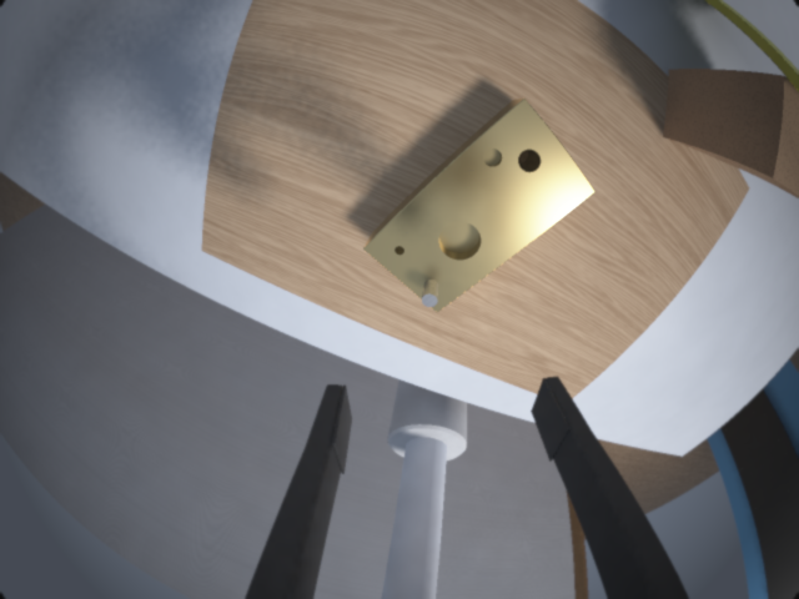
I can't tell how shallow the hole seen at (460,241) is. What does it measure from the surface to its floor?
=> about 0.009 m
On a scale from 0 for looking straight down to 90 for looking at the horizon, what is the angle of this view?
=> about 36 degrees
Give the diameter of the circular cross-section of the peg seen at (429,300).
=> about 0.009 m
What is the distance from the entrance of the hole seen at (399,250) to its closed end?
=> about 0.006 m
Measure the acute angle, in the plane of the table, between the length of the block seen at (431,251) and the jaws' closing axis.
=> about 47 degrees
